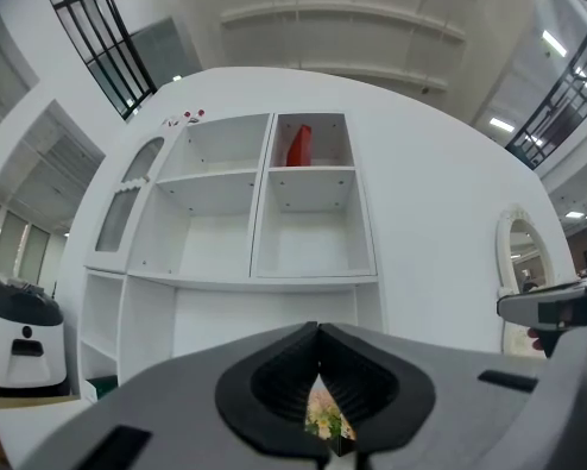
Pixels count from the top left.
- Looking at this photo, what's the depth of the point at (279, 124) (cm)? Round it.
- 66 centimeters
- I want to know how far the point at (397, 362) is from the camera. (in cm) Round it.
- 6 centimeters
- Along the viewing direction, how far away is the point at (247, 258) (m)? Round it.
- 0.42 meters
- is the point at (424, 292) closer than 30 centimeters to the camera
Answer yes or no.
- no
